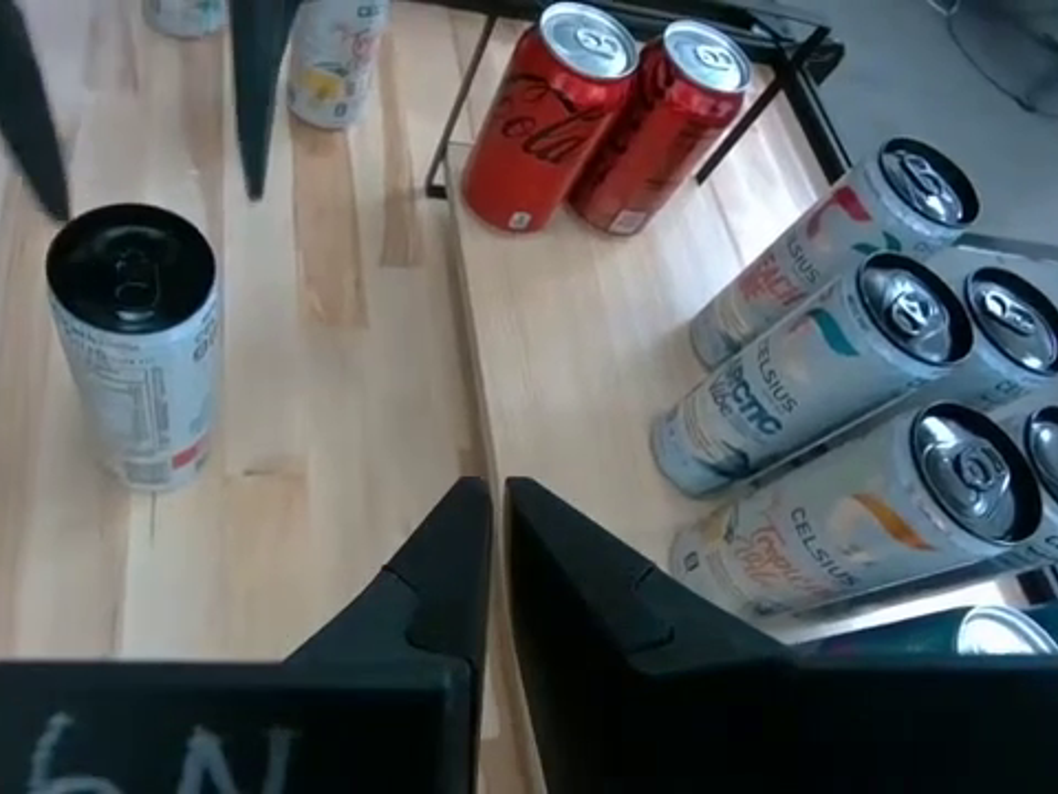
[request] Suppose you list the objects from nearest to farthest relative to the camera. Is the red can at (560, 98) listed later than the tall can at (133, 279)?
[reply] yes
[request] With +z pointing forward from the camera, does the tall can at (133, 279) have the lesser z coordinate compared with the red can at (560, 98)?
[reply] yes
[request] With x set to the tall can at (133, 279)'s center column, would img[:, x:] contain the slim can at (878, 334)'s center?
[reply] yes
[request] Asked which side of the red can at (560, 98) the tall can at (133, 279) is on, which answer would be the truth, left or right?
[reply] left
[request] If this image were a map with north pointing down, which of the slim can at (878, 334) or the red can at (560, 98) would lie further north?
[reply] the slim can
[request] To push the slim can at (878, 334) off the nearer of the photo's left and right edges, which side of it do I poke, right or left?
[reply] left
